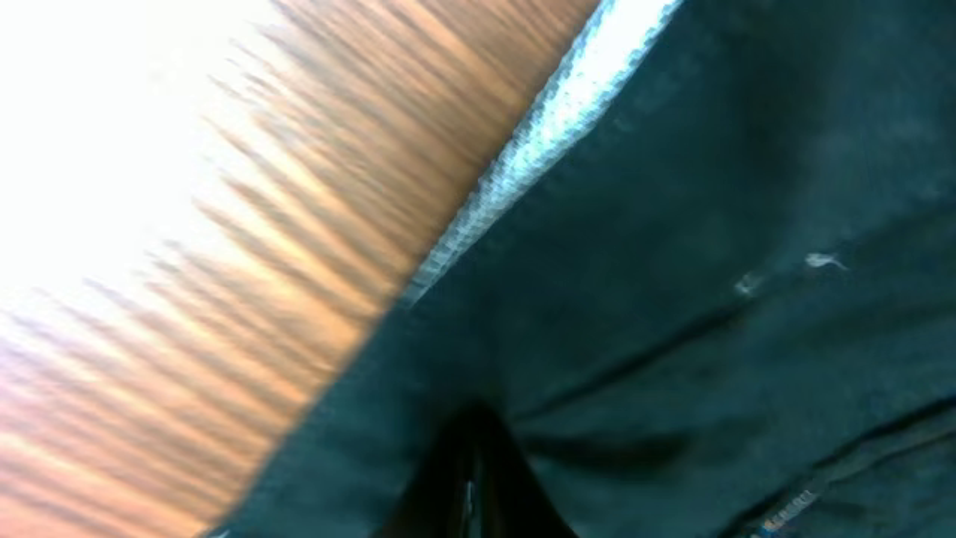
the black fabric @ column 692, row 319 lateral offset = right: 5cm
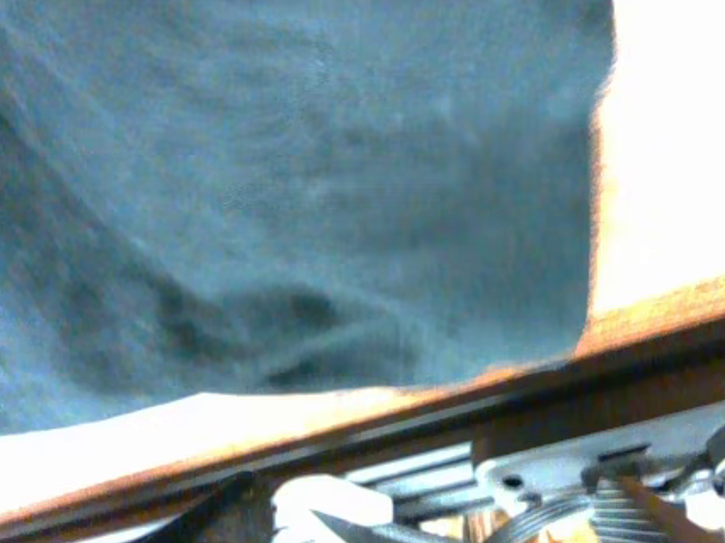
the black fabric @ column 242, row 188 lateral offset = left: 4cm
